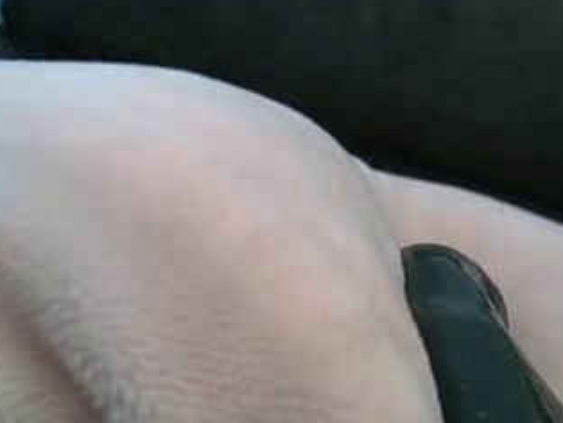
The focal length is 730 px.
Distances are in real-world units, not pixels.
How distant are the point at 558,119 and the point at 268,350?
1.536 feet

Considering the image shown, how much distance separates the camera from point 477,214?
11.8 cm

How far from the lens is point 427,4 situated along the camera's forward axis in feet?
1.601

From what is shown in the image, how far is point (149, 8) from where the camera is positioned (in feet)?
1.797

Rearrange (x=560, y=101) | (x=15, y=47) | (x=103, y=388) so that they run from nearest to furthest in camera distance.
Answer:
(x=103, y=388), (x=560, y=101), (x=15, y=47)

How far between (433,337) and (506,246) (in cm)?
4.6

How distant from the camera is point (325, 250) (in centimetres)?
6.1

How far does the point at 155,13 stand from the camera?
547 mm

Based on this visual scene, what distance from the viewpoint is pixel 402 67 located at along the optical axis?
499mm

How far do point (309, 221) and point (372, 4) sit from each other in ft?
1.512

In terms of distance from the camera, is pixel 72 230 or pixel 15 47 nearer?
pixel 72 230

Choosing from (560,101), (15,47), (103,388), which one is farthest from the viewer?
(15,47)

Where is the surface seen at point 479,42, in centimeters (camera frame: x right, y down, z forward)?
(13.1, -11.2, 48.2)

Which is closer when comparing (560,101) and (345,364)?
(345,364)

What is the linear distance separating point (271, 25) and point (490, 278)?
44.8cm

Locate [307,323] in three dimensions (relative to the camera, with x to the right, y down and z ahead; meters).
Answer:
(0.002, 0.009, 0.057)

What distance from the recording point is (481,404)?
62 mm

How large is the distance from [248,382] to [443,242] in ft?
0.203

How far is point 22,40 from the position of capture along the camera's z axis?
2.020ft

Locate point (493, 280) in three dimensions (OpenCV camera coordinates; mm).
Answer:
(30, 10, 103)

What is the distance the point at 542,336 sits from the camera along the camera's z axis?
93 mm
